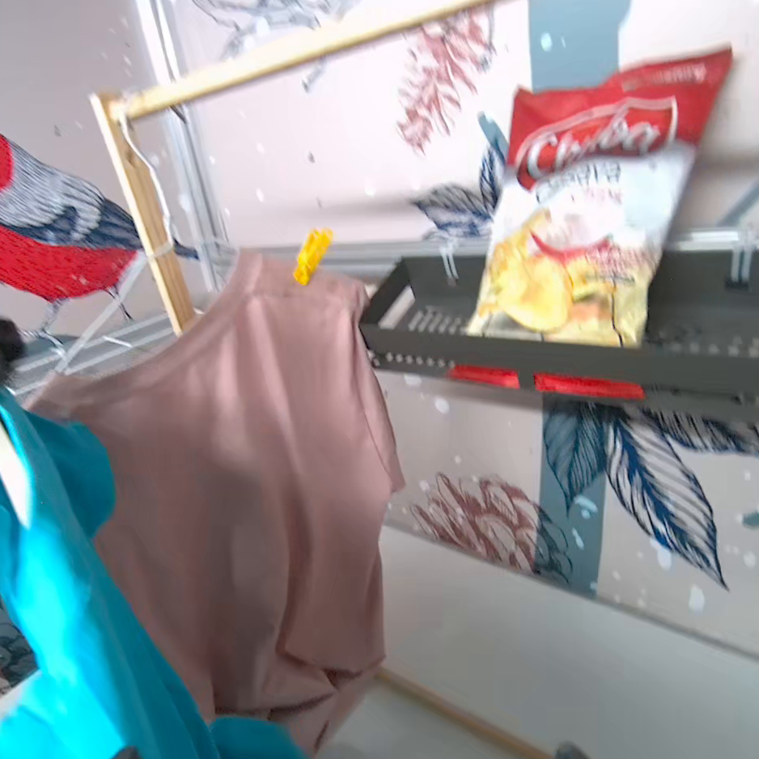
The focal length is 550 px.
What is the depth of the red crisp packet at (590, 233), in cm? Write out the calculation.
Actual size ≈ 23.3 cm
Endpoints: (568, 341), (625, 71)
Size in the image = sqrt((625 - 568)^2 + (341 - 71)^2) = 276 px
Depth = focal length * actual size / size in the image = 550 * 23.3 / 276 = 46.4 cm
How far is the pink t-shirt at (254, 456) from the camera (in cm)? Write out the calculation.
Actual size ≈ 40.5 cm
Endpoints: (178, 341), (384, 653)
Size in the image = sqrt((384 - 178)^2 + (653 - 341)^2) = 374 px
Depth = focal length * actual size / size in the image = 550 * 40.5 / 374 = 59.6 cm
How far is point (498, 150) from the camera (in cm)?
59.7
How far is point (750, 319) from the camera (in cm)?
46.0
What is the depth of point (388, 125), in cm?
66.1
